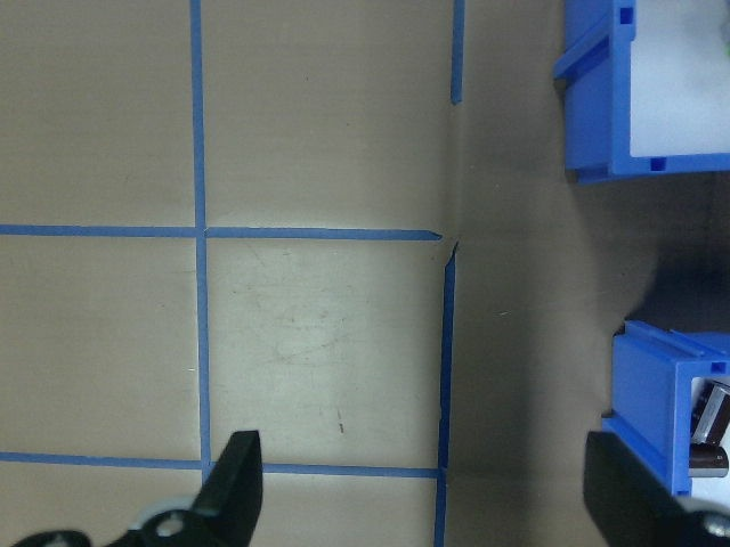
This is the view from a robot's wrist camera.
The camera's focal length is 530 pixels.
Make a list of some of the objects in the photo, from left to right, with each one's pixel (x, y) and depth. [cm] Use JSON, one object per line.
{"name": "blue plastic bin", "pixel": [648, 81], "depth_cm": 46.8}
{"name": "blue plastic bin", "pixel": [655, 370], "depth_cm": 42.0}
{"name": "black cylindrical battery", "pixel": [706, 460], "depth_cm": 44.0}

